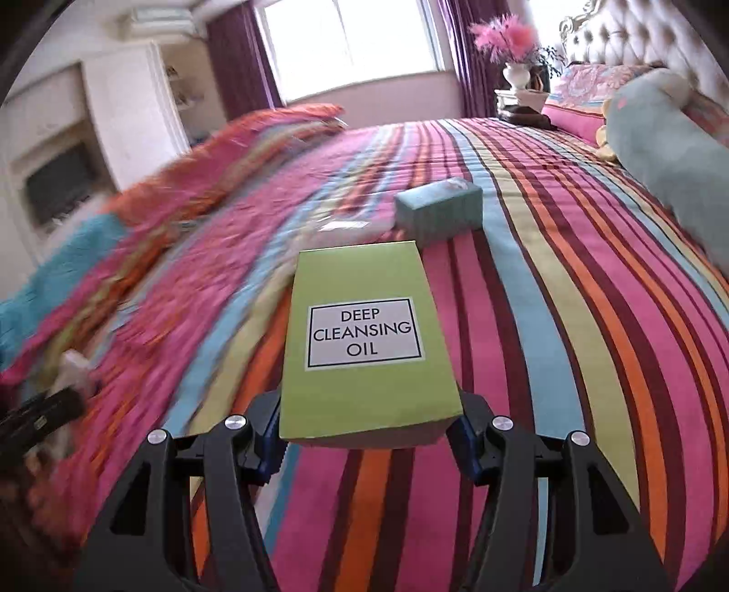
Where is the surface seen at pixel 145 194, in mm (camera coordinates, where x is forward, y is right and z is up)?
(479, -545, 258)

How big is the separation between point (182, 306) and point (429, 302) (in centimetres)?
33.4

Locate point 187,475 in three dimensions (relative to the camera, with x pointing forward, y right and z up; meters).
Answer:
(0.060, -0.056, -0.053)

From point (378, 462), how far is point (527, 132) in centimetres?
100.5

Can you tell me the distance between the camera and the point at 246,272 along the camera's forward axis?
33.0 cm

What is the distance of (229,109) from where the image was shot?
215.5cm

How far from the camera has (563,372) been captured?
0.476 ft

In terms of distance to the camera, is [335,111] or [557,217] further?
[335,111]

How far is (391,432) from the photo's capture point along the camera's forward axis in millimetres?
82

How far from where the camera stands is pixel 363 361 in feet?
0.299

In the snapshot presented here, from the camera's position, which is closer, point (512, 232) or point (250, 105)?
point (512, 232)

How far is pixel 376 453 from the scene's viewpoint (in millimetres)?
141

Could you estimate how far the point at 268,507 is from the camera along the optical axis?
0.123 metres

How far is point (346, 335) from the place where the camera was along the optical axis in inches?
3.82

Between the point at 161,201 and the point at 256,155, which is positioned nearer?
the point at 161,201

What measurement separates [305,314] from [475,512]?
0.126 m

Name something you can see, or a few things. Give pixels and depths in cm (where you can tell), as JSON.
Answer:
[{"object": "long pale-blue bolster", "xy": [675, 150]}, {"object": "lime-green box", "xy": [365, 328], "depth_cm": 10.0}, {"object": "folded orange-and-pink quilt", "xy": [228, 160], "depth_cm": 63.1}, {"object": "teal box", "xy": [440, 212], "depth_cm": 25.9}]

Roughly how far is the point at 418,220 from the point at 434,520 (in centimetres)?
24.1
